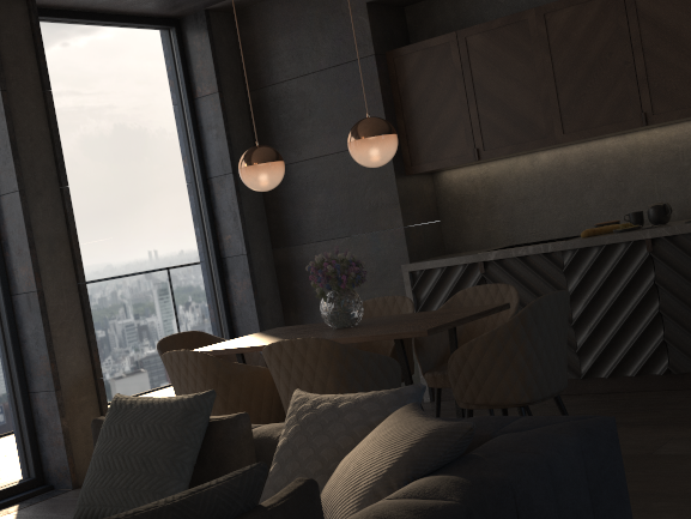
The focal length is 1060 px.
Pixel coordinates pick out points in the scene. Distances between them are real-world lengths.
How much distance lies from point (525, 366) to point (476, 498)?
2032mm

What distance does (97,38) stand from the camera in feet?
23.6

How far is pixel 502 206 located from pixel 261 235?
180 centimetres

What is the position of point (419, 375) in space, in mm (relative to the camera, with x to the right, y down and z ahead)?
(513, 808, 7368)

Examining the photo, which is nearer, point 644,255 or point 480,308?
point 480,308

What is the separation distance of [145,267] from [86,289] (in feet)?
2.81

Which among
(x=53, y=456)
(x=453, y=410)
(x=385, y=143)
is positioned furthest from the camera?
(x=453, y=410)

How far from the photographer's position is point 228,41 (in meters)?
7.89

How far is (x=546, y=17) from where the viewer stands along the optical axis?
263 inches

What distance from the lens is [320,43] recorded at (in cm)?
752

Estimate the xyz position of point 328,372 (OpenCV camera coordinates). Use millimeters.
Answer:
(-70, 463, 4342)

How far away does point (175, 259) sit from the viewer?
297 inches

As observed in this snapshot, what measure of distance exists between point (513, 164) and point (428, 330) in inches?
121

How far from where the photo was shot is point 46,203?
6.34m

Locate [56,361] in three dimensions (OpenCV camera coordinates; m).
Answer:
(-1.73, 0.61, 6.26)

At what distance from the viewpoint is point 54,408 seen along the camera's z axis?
6.21 meters

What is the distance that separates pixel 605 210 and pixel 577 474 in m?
4.35

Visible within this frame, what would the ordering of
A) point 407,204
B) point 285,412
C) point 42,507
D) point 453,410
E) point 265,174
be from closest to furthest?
point 285,412 → point 265,174 → point 42,507 → point 453,410 → point 407,204

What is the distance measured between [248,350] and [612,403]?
232cm

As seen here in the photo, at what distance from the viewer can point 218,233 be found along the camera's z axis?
7.85m

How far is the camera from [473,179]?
7.50 meters

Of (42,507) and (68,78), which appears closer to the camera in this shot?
(42,507)

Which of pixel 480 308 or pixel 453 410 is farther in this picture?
pixel 453 410
